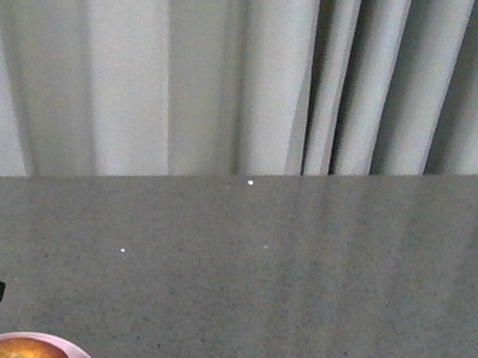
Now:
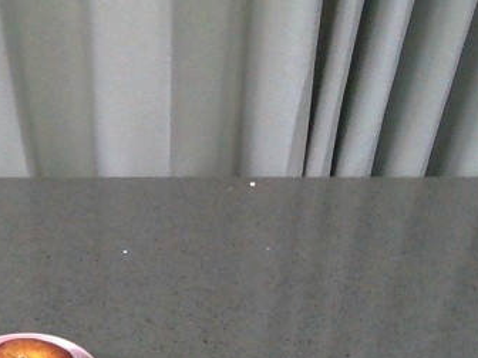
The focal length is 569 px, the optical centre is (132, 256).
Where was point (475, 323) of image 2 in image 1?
[474, 321]
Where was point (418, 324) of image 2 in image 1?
[417, 322]
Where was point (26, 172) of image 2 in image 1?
[24, 171]
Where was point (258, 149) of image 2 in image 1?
[256, 148]
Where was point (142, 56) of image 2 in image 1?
[140, 54]
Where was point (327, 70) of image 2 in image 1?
[325, 68]
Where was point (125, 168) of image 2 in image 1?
[123, 167]
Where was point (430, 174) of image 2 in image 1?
[429, 171]
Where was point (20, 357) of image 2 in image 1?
[14, 356]
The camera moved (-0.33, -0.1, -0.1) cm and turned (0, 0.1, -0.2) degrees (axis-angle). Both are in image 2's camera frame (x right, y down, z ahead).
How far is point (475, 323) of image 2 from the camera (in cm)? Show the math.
Match in image 1: (474, 321)
Lens distortion: small
With the camera's turn undone = (474, 321) rotated by (0, -0.1, 0.2) degrees = (472, 322)
Shift in x = 472 - 475 = -3 px, too small to triangulate
Depth by eye ~ 48.2 cm
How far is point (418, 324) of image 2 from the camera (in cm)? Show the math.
Match in image 1: (417, 322)
Lens distortion: small
With the camera's turn undone = (417, 322) rotated by (0, -0.1, 0.2) degrees = (416, 323)
Shift in x = 416 - 418 = -2 px, too small to triangulate
Depth by eye ~ 48.1 cm
